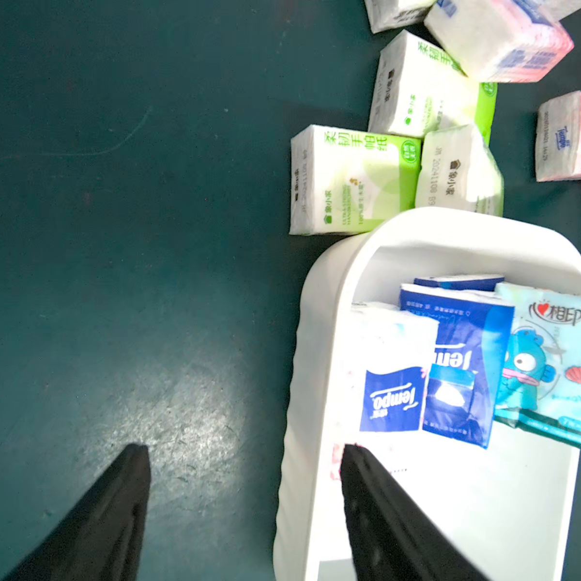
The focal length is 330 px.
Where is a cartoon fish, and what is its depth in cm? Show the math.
Location: (527, 370)
Endpoints: (521, 408), (537, 333)
Apparent span = √((537 - 521)² + (408 - 333)²) = 77 px
Actual span ≈ 3.6 cm
Distance = focal length × actual span / apparent span = 330 × 3.6 / 77 = 15.4 cm
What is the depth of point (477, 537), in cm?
21.7
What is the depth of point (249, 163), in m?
0.18
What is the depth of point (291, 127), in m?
0.19
